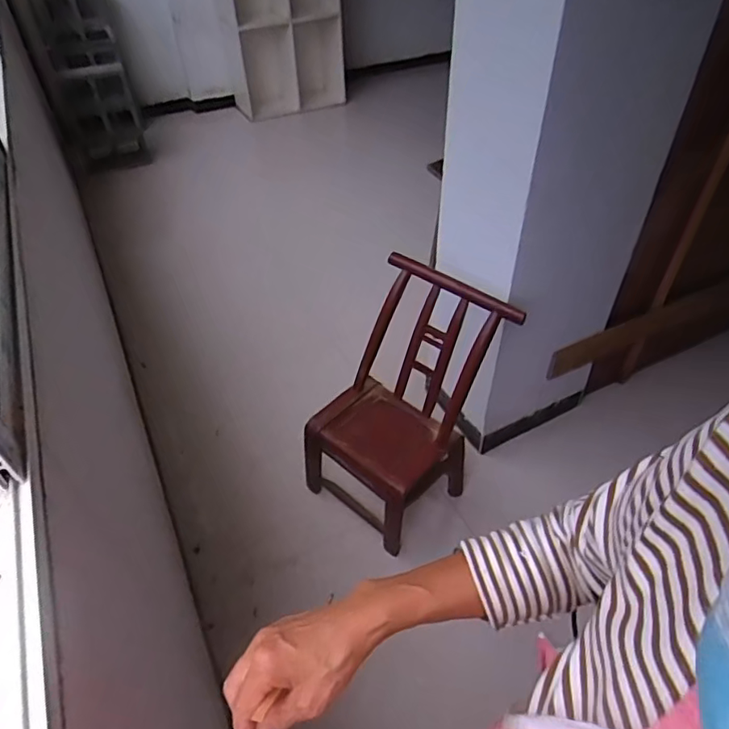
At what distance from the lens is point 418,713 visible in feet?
3.872

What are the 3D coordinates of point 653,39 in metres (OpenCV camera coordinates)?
(0.598, -0.672, 1.121)

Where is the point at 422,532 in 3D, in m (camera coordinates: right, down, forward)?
(0.166, 0.478, 1.539)

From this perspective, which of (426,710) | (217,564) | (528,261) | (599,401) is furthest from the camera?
(599,401)

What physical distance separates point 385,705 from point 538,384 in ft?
3.209

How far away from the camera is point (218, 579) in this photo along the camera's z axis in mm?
1466

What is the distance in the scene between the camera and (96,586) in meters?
1.284

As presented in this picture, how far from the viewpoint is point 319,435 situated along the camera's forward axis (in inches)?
58.33

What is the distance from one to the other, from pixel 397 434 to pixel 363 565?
1.212 feet

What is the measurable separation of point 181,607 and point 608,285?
1.475m

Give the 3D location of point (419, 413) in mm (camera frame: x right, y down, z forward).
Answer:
(153, 135, 1495)

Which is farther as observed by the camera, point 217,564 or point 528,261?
point 217,564

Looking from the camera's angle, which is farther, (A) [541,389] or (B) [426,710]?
(A) [541,389]

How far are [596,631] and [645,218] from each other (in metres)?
1.576

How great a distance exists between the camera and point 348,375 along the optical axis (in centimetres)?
218.9

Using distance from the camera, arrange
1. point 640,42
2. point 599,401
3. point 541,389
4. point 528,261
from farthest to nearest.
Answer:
point 599,401 → point 541,389 → point 528,261 → point 640,42

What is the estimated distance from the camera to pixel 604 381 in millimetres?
1882

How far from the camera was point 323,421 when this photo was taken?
1484mm

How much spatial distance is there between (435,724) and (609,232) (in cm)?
130.7

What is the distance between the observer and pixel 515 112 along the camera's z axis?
3.392 feet

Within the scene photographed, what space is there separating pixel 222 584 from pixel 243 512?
0.251m

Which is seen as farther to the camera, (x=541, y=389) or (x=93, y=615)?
(x=541, y=389)

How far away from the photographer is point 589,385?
1.878 m
